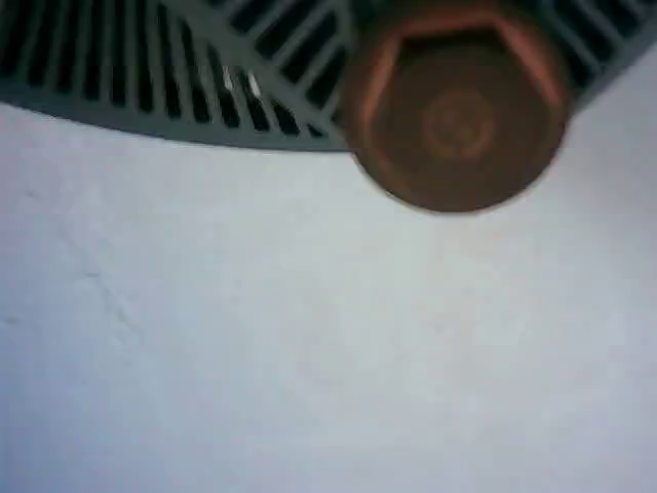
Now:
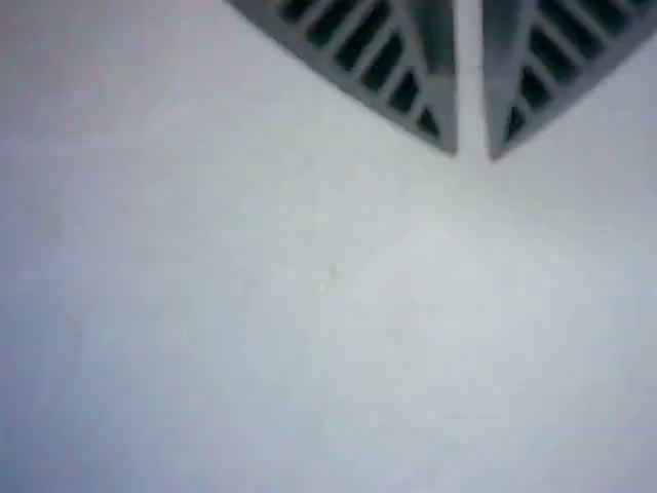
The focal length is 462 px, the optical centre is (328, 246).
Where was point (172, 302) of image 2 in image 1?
out of view
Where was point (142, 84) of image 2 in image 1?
out of view
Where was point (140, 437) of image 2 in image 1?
out of view
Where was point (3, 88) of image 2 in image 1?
out of view
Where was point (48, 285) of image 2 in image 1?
out of view
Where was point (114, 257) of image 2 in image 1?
out of view
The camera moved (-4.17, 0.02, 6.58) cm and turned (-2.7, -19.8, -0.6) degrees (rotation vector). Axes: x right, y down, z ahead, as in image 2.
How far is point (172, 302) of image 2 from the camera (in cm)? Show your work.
Match in image 1: out of view, so can't triangulate
Depth: about 15.9 cm
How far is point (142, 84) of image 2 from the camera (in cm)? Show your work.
Match in image 1: out of view, so can't triangulate
Depth: about 17.5 cm
